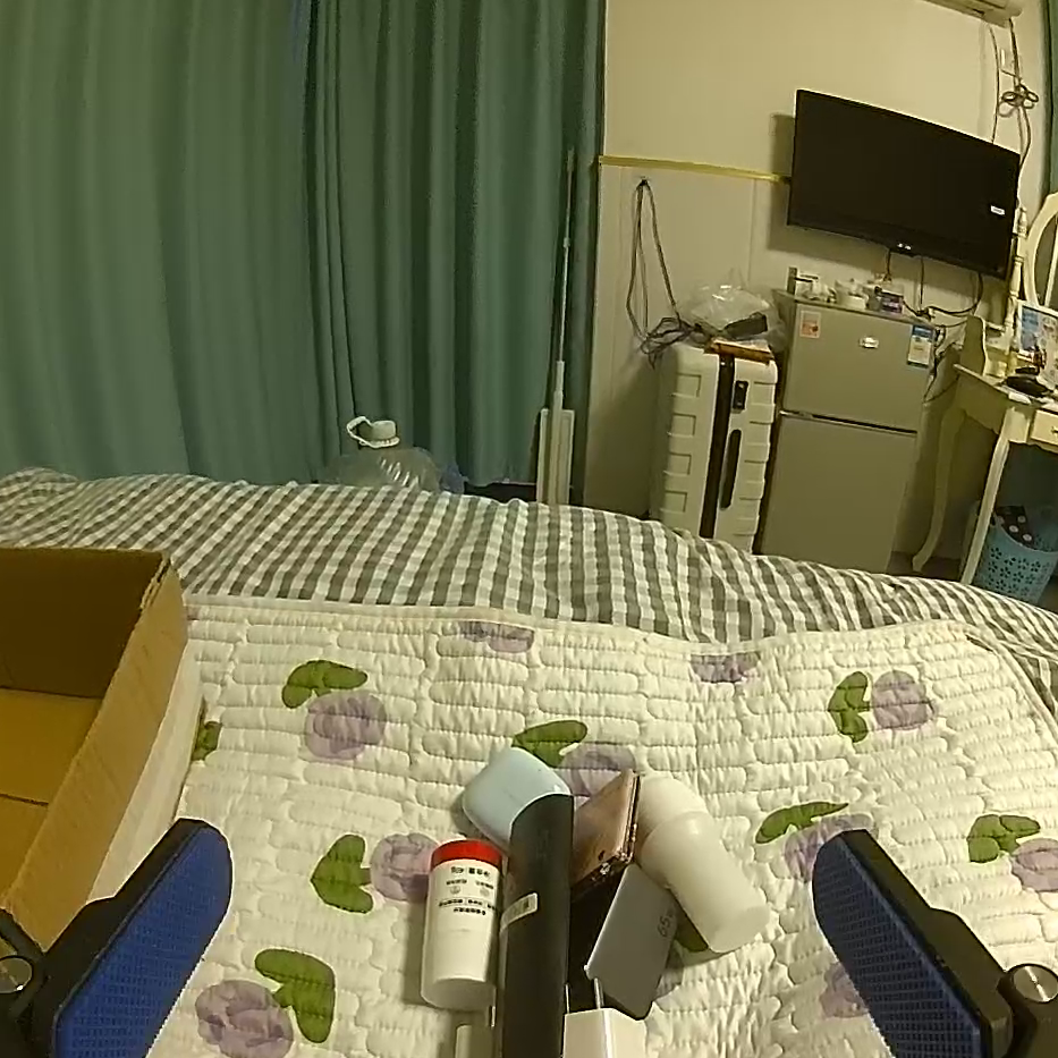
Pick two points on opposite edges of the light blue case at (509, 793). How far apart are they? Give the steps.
Actual size ≈ 5.0 cm
Opposite edges: (474, 825), (544, 763)
Size in the image = √((544 − 474)² + (825 − 763)²) = 94 px
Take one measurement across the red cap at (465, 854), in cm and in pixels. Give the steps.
Actual size ≈ 3.4 cm
Opposite edges: (432, 854), (502, 854)
Size in the image = 502 − 432 = 70 px
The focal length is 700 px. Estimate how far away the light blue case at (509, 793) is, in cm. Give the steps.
Distance = focal length × actual size / size in the image = 700 × 5.0 / 94 = 37.2 cm
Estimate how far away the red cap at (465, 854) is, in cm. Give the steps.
Distance = focal length × actual size / size in the image = 700 × 3.4 / 70 = 34.0 cm
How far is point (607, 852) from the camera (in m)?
0.297
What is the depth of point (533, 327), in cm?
211.0
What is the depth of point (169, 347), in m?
1.436
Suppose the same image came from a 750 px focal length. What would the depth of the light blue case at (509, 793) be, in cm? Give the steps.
Distance = focal length × actual size / size in the image = 750 × 5.0 / 94 = 39.9 cm
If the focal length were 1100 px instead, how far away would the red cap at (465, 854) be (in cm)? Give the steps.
Distance = focal length × actual size / size in the image = 1100 × 3.4 / 70 = 53.4 cm
